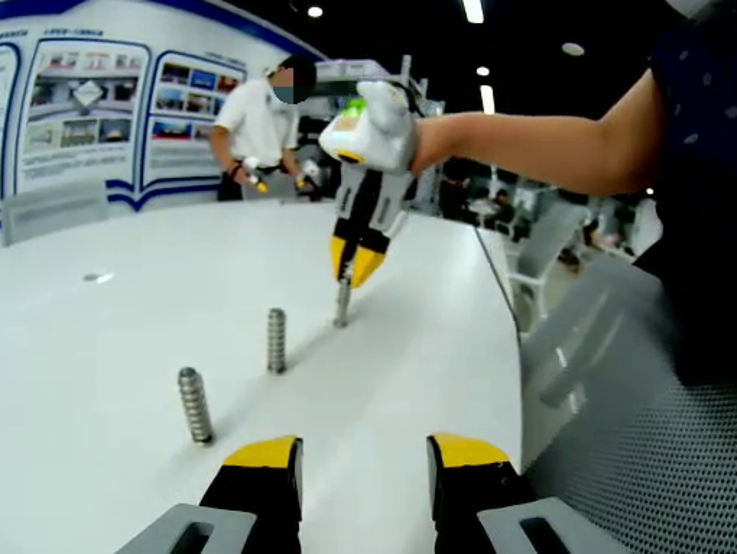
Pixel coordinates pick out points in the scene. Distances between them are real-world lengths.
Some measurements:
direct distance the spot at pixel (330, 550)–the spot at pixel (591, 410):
21.4 cm.
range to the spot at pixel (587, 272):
30.5 cm.
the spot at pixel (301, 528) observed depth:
12.1 cm.
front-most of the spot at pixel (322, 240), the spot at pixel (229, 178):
The spot at pixel (322, 240).
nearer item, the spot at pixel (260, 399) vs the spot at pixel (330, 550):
The spot at pixel (330, 550).
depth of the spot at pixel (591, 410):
18.0 cm.
